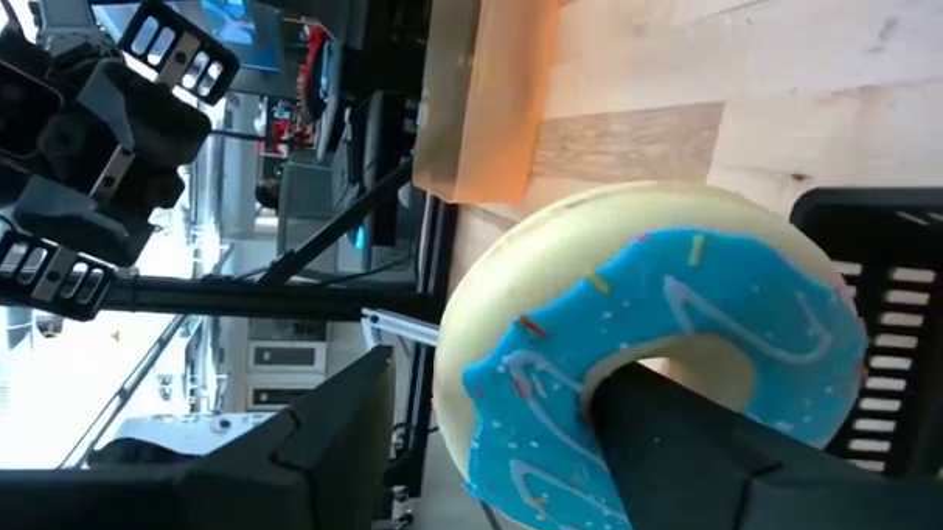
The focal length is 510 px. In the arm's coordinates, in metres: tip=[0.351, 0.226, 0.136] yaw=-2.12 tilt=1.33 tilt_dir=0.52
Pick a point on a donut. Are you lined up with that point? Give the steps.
Donut: at (656, 373)
Spot straight below the gripper: right of the image
Gap right in the image ≈ 0.026 m (measured in the arm's xy plane; from this camera angle, the point appears left of the landing spot)
Gap up in the image ≈ 0.000 m
Image right, in the arm's axes = (cos(yaw), sin(yaw)) = (cos(-2.12), sin(-2.12)) = (-0.522, -0.853)
Image up, in the arm's axes = (-sin(yaw), cos(yaw)) = (0.853, -0.522)
Move = gap right × image right + gap up × image up = 0.026 × (-0.522, -0.853) + 0.000 × (0.853, -0.522) = (-0.014, -0.022) m
Target = tip + move = (0.351, 0.226) + (-0.014, -0.022) = (0.337, 0.204) m
Length of the move = √((-0.014)² + (-0.022)²) = 0.026 m
Lined up (within 0.02 m)? 0.026 ≥ 0.02, so no
